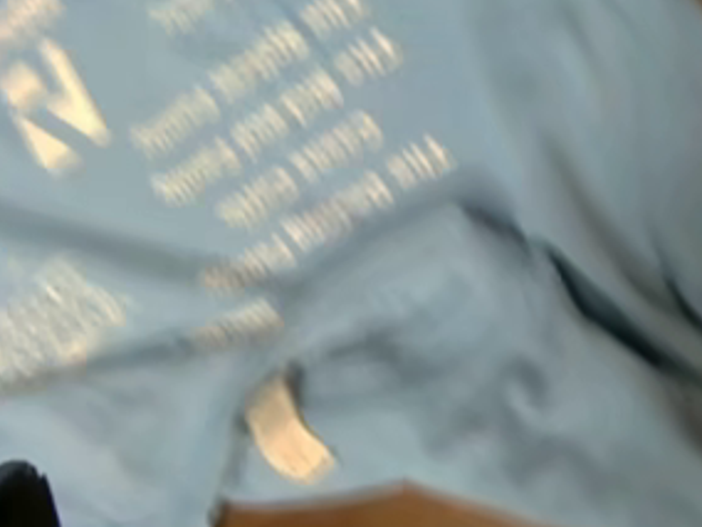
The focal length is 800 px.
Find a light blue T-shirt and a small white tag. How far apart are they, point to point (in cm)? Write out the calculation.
Light blue T-shirt: at (174, 85), depth ≈ 30.1 cm
Small white tag: at (295, 454), depth ≈ 29.9 cm
Gap in the image plane ≈ 14.5 cm
Depth gap = 30.1 − 29.9 = 0.2 cm
Distance = √(gap in the image plane² + depth gap²) = √(14.5² + 0.2²) = 14.5 cm
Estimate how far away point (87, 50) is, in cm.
30.9
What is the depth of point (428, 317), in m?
0.287
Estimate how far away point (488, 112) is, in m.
0.264
